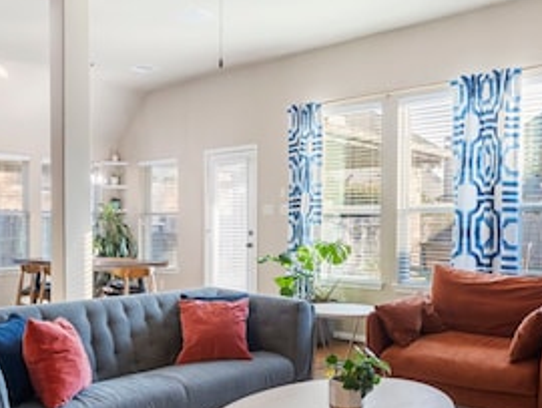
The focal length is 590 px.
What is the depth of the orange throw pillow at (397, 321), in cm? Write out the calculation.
Edges: (374, 314), (425, 314)
Real size ≈ 30.1 cm
Size in the image = 425 - 374 = 51 px
Distance from the camera = focal length × real size / size in the image = 590 × 30.1 / 51 = 348.2 cm
